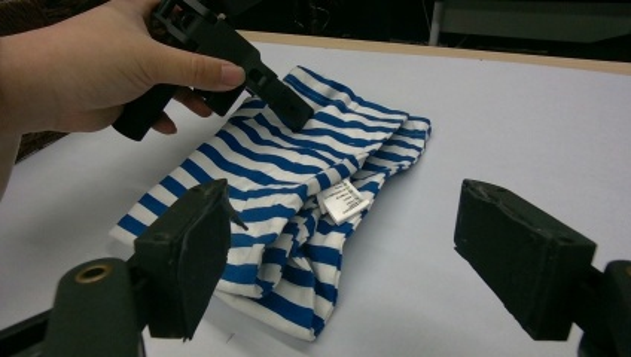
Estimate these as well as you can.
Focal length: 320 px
Comparing the white care label with the striped garment, the object at greater depth is the striped garment.
A straight line from the striped garment seen at (360,140) to the white care label seen at (343,203) would be 7 cm long.
